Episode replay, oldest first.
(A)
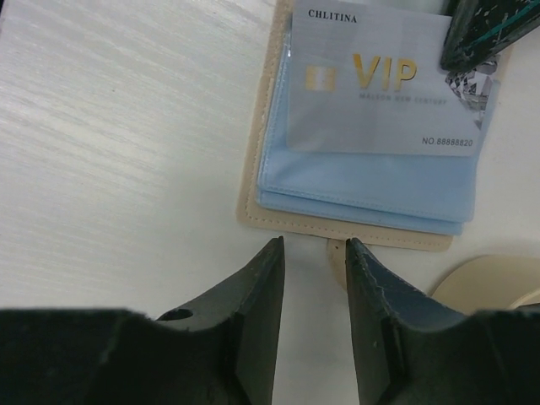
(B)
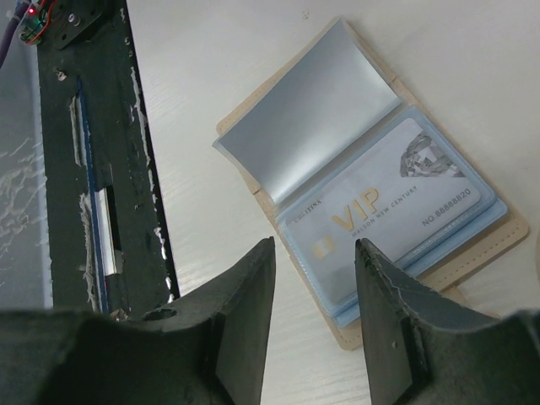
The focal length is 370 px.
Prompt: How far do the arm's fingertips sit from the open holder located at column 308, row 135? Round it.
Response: ~8 cm

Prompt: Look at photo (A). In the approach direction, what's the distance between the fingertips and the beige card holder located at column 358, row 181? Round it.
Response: ~2 cm

